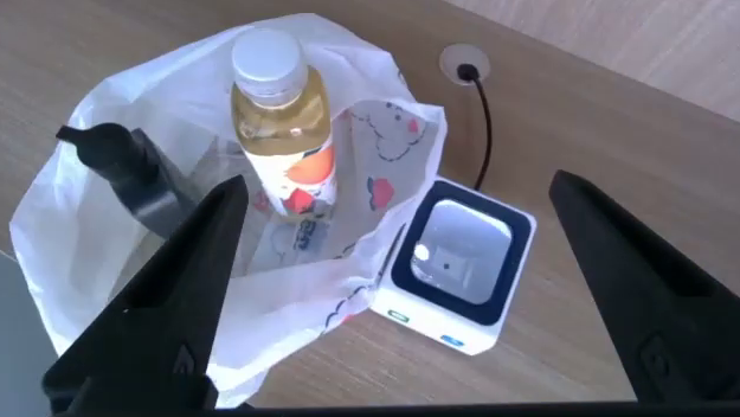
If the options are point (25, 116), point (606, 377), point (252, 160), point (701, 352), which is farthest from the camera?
point (25, 116)

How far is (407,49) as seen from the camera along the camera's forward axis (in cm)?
44.9

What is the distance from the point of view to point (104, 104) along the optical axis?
0.292m

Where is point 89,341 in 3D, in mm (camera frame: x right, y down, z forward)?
(-48, 23, 65)

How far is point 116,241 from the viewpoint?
1.050 ft

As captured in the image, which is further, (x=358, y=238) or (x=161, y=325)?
(x=358, y=238)

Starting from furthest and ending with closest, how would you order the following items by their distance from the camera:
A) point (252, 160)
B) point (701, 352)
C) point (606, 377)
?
point (606, 377) → point (252, 160) → point (701, 352)

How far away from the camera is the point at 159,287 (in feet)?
0.260

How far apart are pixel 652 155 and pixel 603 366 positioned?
0.232m

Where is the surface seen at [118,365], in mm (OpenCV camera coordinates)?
(-40, 25, 62)

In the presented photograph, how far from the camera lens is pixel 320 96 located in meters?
0.237

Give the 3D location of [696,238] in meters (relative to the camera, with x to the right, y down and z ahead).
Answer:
(0.321, 0.030, 0.379)

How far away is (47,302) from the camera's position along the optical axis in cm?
25.5

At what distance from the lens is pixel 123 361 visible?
0.205 feet

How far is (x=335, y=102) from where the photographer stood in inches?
13.43

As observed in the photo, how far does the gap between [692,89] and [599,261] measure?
0.451 metres

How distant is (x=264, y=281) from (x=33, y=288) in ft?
0.499

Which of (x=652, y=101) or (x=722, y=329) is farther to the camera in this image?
(x=652, y=101)

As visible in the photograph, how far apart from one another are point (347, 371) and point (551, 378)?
0.170 meters

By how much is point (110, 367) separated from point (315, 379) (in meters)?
0.277

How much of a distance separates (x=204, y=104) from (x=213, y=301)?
29.1cm

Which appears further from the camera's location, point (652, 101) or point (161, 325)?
point (652, 101)

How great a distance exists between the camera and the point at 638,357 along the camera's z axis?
0.081m
